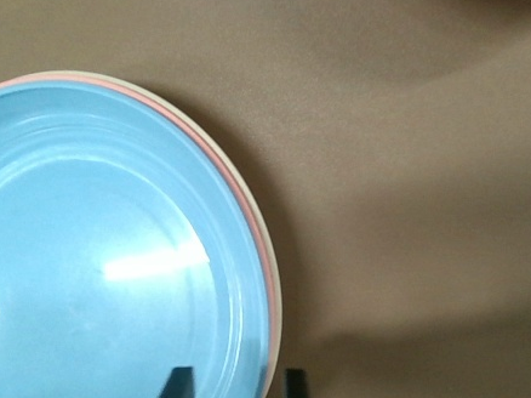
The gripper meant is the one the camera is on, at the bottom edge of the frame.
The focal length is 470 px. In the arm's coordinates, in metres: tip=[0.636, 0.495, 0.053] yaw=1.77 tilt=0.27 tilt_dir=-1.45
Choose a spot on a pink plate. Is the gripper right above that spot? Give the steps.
Pink plate: at (272, 297)
Going straight down, the gripper lands at: (259, 370)
Offset right in the image ≈ 0.004 m
Offset up in the image ≈ 0.029 m
Image right, in the arm's axes = (cos(yaw), sin(yaw)) = (cos(1.77), sin(1.77)) = (-0.198, 0.980)
Image up, in the arm's axes = (-sin(yaw), cos(yaw)) = (-0.980, -0.198)
Move = offset right × image right + offset up × image up = 0.004 × (-0.198, 0.980) + 0.029 × (-0.980, -0.198) = (-0.029, -0.002) m
Goal = tip + move = (0.636, 0.495) + (-0.029, -0.002) = (0.607, 0.493) m
Length of the move = √((-0.029)² + (-0.002)²) = 0.029 m
Lined up (within 0.02 m)? 0.029 ≥ 0.02, so no
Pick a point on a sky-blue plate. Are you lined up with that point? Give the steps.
Sky-blue plate: at (62, 285)
Going straight down, the gripper lands at: (259, 370)
Offset right in the image ≈ -0.107 m
Offset up in the image ≈ 0.025 m
Image right, in the arm's axes = (cos(yaw), sin(yaw)) = (cos(1.77), sin(1.77)) = (-0.198, 0.980)
Image up, in the arm's axes = (-sin(yaw), cos(yaw)) = (-0.980, -0.198)
Move = offset right × image right + offset up × image up = -0.107 × (-0.198, 0.980) + 0.025 × (-0.980, -0.198) = (-0.003, -0.110) m
Goal = tip + move = (0.636, 0.495) + (-0.003, -0.110) = (0.633, 0.385) m
Length of the move = √((-0.003)² + (-0.110)²) = 0.110 m
Lined up (within 0.02 m)? 0.110 ≥ 0.02, so no
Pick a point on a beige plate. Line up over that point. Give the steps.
Beige plate: at (260, 223)
Going straight down, the gripper lands at: (259, 370)
Offset right in the image ≈ 0.000 m
Offset up in the image ≈ 0.058 m
Image right, in the arm's axes = (cos(yaw), sin(yaw)) = (cos(1.77), sin(1.77)) = (-0.198, 0.980)
Image up, in the arm's axes = (-sin(yaw), cos(yaw)) = (-0.980, -0.198)
Move = offset right × image right + offset up × image up = 0.000 × (-0.198, 0.980) + 0.058 × (-0.980, -0.198) = (-0.057, -0.011) m
Goal = tip + move = (0.636, 0.495) + (-0.057, -0.011) = (0.579, 0.484) m
Length of the move = √((-0.057)² + (-0.011)²) = 0.058 m
Lined up before moving (within 0.02 m)? 0.058 ≥ 0.02, so no
